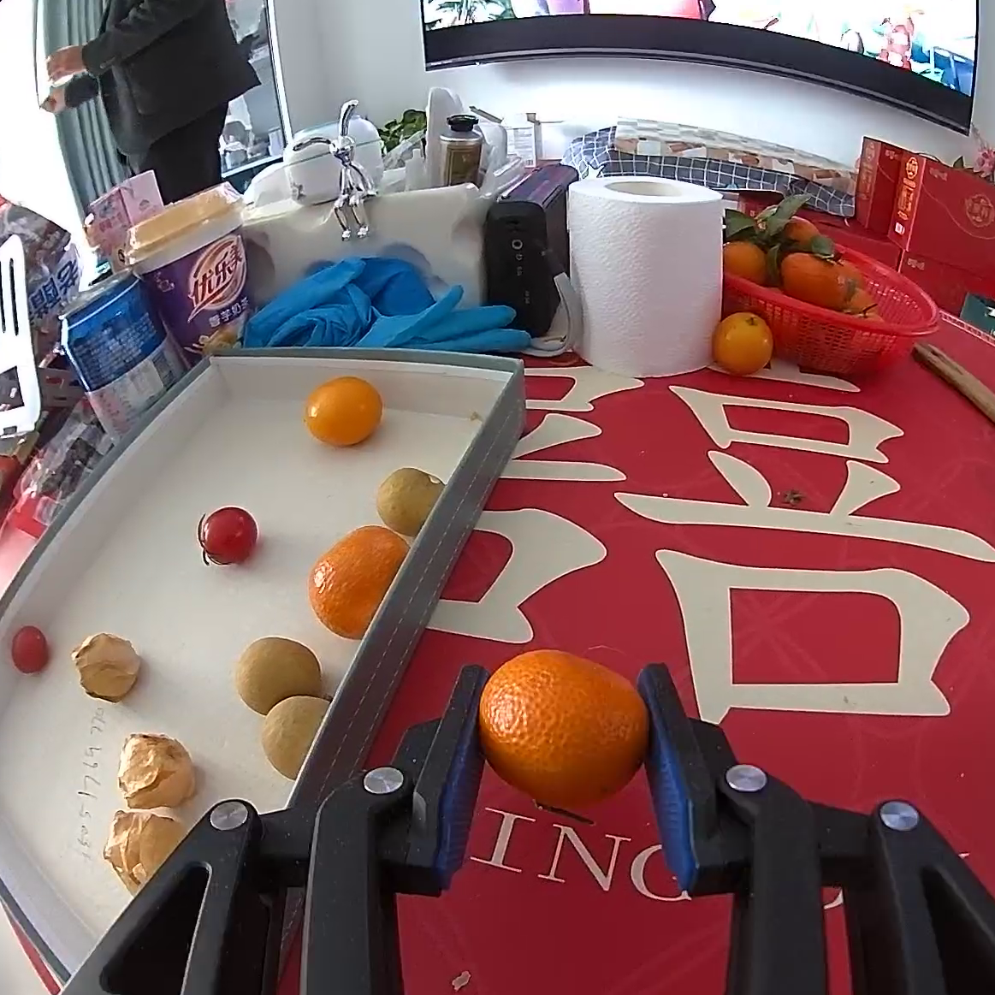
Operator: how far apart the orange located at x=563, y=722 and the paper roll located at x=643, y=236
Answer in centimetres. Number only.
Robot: 21.7
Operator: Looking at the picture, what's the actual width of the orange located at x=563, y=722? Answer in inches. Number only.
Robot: 1.3
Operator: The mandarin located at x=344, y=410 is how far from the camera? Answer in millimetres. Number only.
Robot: 218
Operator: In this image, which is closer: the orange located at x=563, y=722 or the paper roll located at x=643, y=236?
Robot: orange
